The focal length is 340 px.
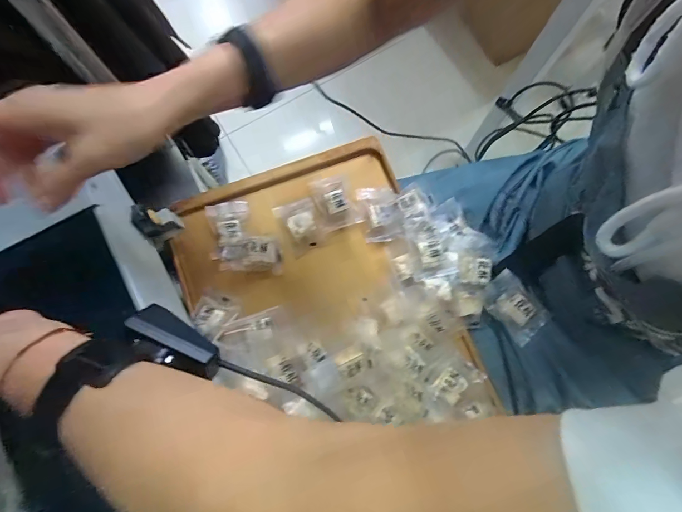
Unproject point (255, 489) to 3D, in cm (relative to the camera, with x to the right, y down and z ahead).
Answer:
(-3.4, 9.3, 13.4)

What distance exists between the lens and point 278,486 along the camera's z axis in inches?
5.24

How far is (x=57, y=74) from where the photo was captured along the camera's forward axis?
32.7cm

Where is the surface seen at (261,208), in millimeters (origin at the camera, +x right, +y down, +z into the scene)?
(-107, -65, 457)

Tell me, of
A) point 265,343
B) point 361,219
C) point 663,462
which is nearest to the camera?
point 663,462

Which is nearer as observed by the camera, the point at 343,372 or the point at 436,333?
the point at 343,372

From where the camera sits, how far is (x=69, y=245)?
31.2 cm

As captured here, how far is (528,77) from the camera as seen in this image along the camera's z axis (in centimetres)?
58.6

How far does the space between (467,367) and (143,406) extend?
1.155 ft

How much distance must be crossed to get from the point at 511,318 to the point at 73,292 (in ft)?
1.494

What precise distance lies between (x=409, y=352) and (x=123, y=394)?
0.284m

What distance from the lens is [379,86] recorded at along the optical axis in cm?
54.1

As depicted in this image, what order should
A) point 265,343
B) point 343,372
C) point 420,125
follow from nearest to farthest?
point 343,372 < point 265,343 < point 420,125

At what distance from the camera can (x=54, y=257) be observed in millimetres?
309

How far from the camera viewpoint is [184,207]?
0.453m

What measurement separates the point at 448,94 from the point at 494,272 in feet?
1.163

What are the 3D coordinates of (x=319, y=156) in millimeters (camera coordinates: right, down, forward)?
(-30, -138, 468)

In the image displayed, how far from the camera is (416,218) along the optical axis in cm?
43.0

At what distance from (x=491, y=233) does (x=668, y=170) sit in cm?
26.7

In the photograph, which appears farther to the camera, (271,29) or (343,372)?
(343,372)

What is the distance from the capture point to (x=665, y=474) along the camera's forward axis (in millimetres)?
81

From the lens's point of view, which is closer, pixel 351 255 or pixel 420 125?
pixel 351 255

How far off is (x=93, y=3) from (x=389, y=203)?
17.08 inches
